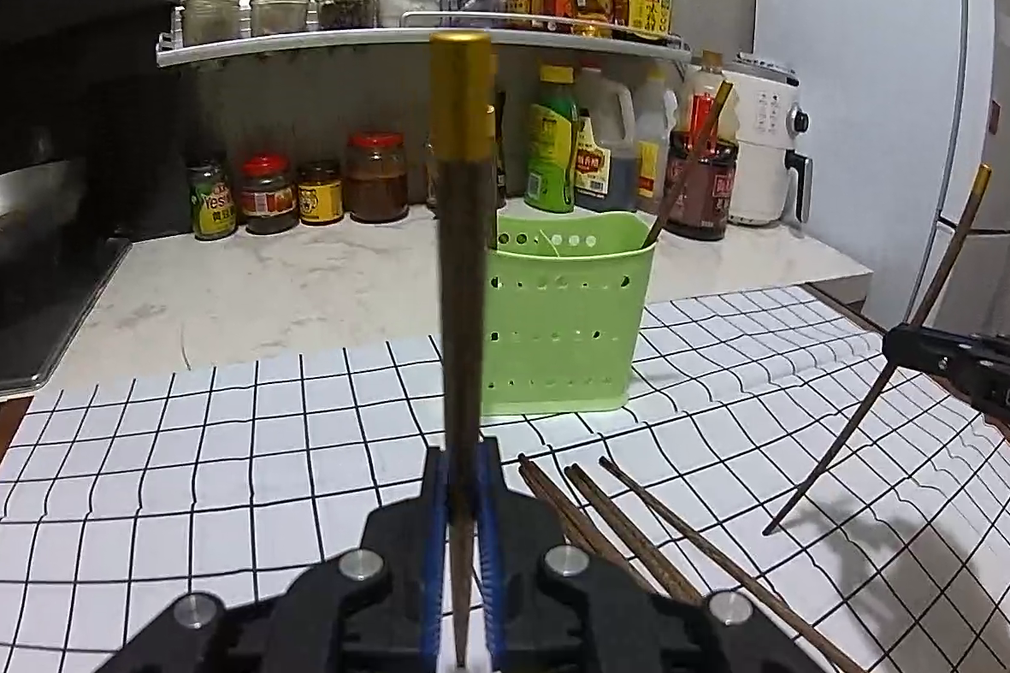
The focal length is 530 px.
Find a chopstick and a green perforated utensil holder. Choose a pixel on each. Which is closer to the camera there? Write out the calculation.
Chopstick: pixel (720, 559), depth: about 26.0 cm
Green perforated utensil holder: pixel (568, 278), depth: about 33.6 cm
Comparison: 26.0 < 33.6
Closer: chopstick
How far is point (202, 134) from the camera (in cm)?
69.3
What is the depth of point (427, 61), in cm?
73.9
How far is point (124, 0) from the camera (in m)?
0.522
